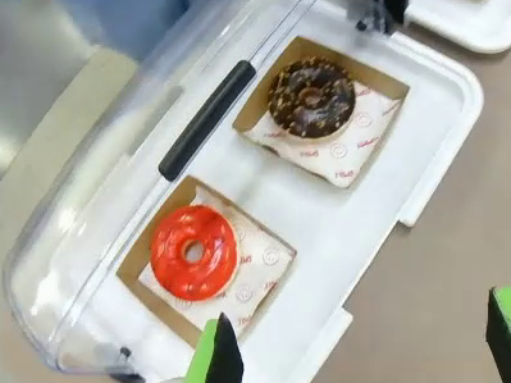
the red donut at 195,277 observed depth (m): 0.42
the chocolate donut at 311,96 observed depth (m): 0.48
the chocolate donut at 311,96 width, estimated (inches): 4
